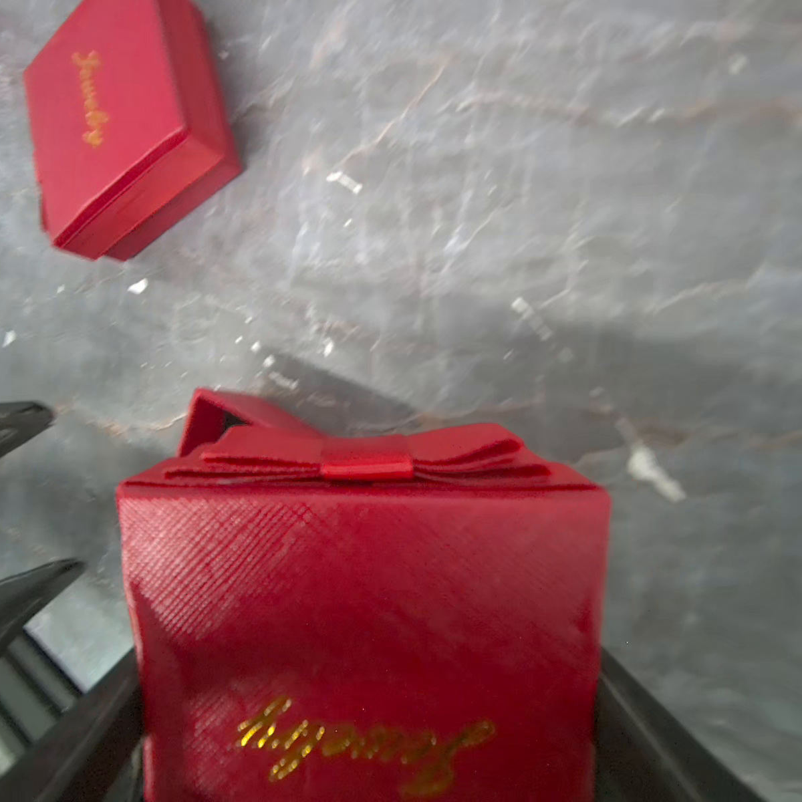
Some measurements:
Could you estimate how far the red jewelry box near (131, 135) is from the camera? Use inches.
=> 6.6
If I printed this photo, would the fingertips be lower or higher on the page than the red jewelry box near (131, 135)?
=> lower
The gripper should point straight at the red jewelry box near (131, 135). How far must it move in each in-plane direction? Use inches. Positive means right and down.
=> (-3.5, -3.8)
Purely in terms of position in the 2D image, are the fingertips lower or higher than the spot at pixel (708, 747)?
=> higher
